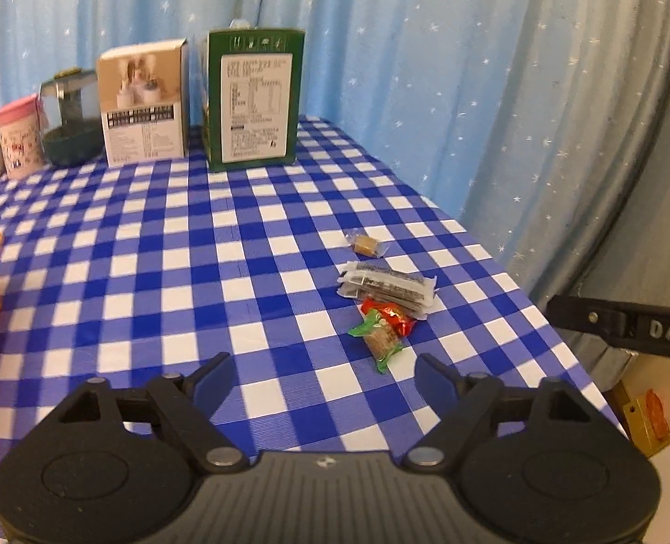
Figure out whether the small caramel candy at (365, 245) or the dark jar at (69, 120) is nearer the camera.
The small caramel candy.
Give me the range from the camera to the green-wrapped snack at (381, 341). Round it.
26 centimeters.
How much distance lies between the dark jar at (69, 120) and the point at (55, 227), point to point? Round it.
25 centimeters.
